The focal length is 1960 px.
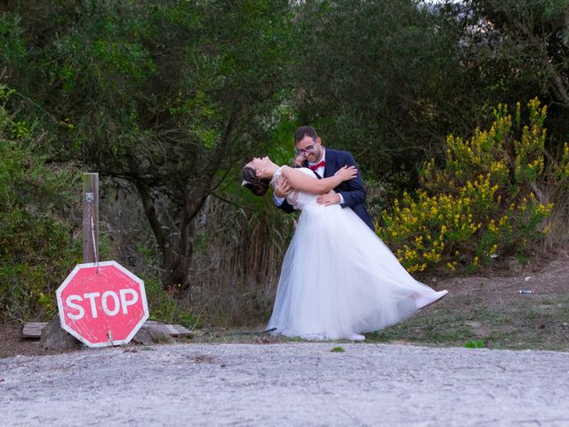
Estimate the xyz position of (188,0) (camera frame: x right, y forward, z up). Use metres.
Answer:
(-1.37, 28.13, 3.06)

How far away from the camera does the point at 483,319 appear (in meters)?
21.5

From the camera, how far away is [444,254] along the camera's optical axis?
28644 mm

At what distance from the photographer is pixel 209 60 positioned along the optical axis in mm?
28689

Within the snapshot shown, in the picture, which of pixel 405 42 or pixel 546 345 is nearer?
pixel 546 345

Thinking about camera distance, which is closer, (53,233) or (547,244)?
(53,233)

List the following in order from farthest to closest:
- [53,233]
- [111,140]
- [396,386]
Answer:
[111,140]
[53,233]
[396,386]

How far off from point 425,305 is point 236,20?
40.7ft

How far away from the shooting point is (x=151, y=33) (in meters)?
28.0

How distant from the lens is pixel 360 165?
116ft

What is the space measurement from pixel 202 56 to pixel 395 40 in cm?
519

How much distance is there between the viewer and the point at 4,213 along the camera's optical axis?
21.7m

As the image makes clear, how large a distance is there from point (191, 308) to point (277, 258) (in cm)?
680

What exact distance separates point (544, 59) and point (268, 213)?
6.52 metres

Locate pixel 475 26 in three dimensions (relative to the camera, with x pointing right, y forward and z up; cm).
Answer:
(326, 3346, 320)

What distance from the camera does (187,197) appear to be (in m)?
35.4

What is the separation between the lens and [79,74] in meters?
26.5

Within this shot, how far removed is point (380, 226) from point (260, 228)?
10.7ft

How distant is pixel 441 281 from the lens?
28.0 metres

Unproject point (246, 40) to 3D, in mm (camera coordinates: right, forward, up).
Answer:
(-577, 29894, 2641)

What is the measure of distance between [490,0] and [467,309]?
9.68 meters

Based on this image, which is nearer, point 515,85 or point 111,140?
point 111,140

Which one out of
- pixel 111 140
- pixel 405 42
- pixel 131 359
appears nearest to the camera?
pixel 131 359
